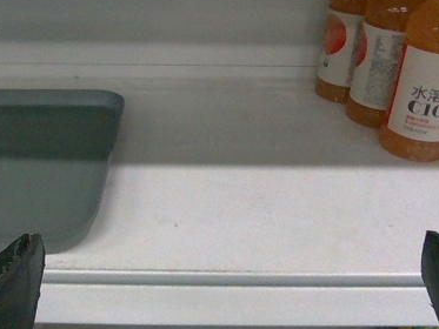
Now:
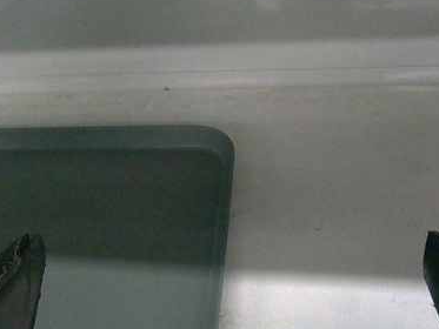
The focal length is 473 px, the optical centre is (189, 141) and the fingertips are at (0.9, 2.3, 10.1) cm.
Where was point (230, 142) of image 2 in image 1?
[121, 99]
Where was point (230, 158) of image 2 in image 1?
[120, 107]
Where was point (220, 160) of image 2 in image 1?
[113, 111]
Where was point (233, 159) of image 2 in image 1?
[122, 109]
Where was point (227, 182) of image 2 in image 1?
[117, 121]
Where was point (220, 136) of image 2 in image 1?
[115, 96]
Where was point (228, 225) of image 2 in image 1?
[116, 142]
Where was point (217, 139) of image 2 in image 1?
[112, 98]
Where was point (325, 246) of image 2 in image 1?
[182, 154]
